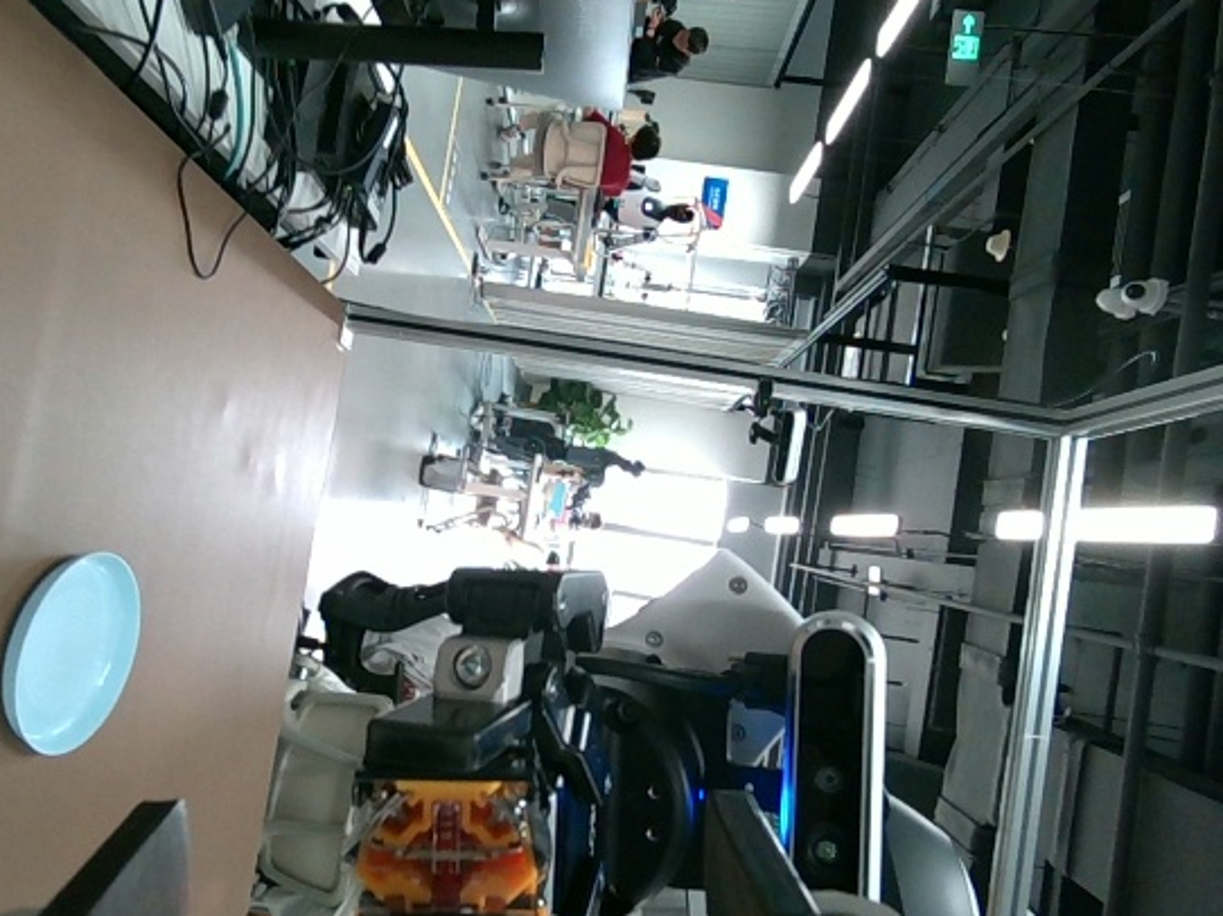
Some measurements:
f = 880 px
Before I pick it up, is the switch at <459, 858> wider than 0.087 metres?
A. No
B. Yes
A
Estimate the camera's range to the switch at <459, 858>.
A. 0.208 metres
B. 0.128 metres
A
